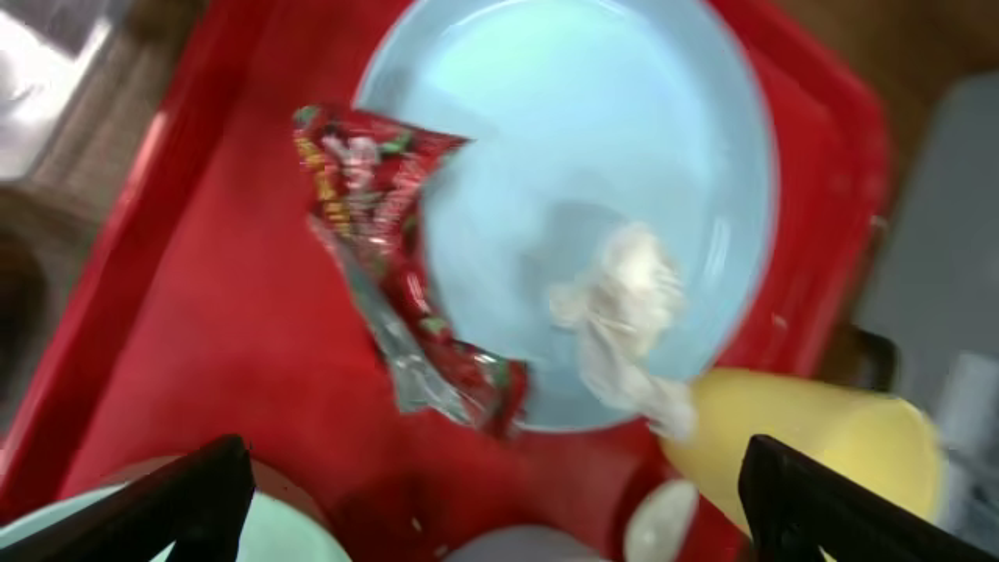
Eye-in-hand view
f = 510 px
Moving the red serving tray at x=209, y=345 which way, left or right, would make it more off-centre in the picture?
left
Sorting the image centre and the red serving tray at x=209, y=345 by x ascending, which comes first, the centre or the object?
the object
